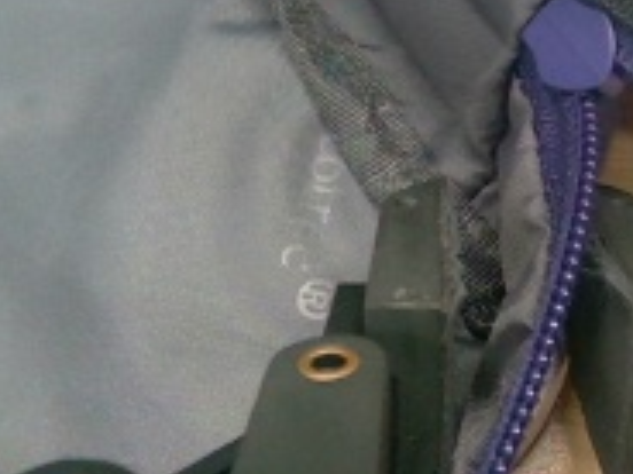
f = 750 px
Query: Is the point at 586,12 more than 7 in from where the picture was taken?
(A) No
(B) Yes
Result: (A) No
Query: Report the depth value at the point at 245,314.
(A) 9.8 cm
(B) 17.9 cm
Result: (A) 9.8 cm
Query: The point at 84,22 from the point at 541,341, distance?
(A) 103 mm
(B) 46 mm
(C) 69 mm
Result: (A) 103 mm
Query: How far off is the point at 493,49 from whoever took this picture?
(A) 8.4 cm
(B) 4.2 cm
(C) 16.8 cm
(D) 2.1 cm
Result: (A) 8.4 cm
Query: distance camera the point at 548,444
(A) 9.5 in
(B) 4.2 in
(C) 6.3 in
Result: (B) 4.2 in
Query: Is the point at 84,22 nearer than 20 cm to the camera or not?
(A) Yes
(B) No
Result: (A) Yes
